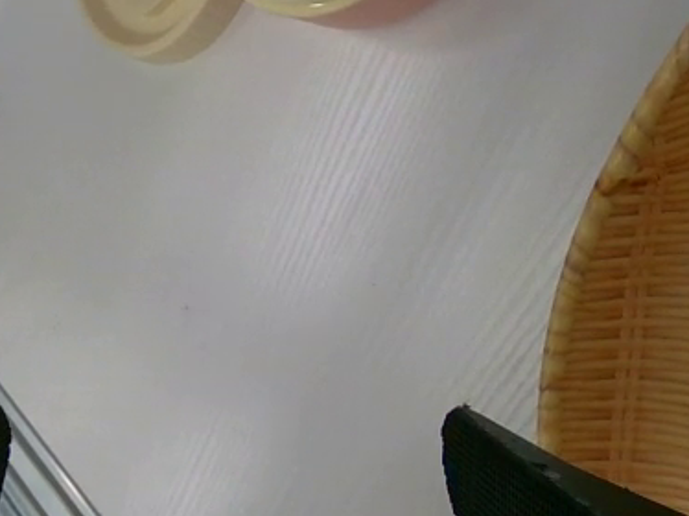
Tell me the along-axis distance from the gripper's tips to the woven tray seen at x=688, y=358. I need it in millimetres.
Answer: 52 mm
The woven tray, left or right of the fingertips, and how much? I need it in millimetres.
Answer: 141 mm to the right
